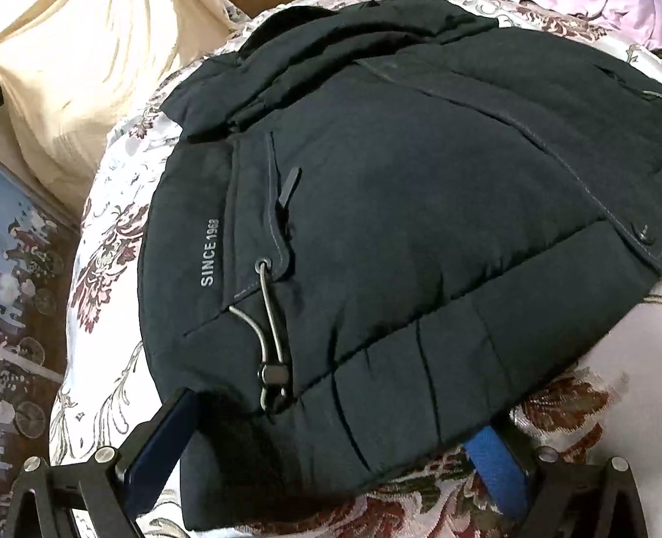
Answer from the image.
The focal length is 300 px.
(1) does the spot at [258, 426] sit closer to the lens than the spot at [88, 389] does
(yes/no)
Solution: Yes.
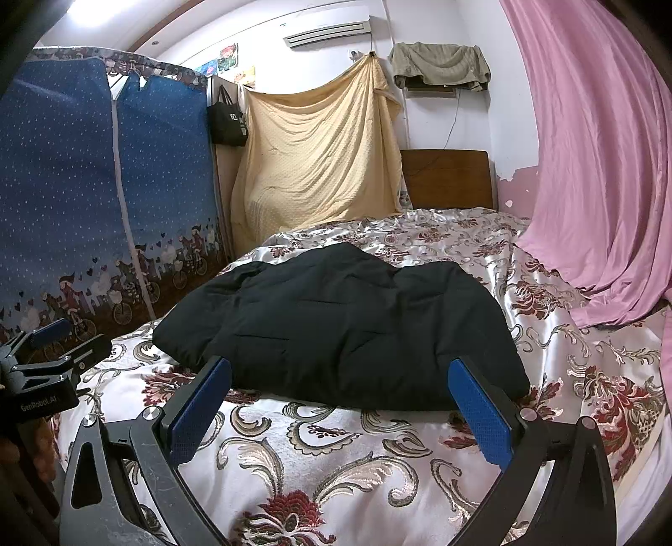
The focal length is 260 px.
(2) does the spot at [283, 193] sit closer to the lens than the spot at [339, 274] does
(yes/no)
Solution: No.
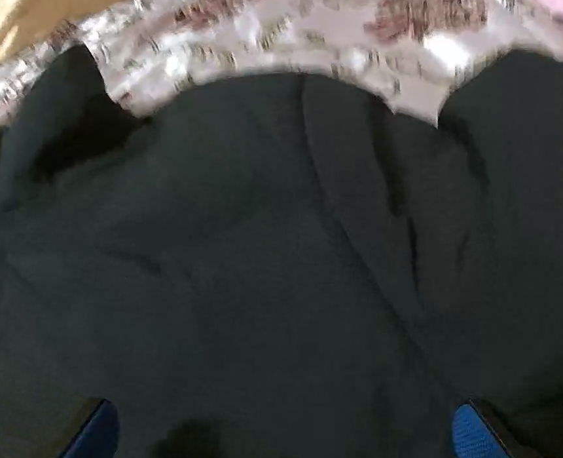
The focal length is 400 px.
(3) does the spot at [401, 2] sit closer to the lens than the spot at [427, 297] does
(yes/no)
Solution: No.
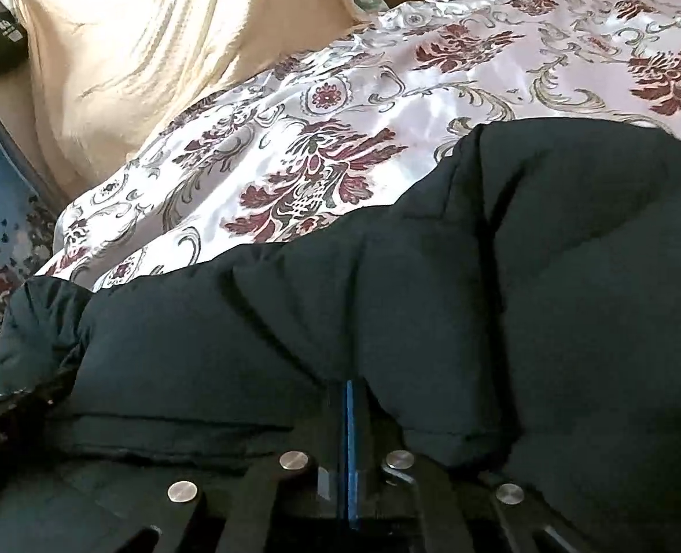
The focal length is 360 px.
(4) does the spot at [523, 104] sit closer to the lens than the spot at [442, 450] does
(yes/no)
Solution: No.
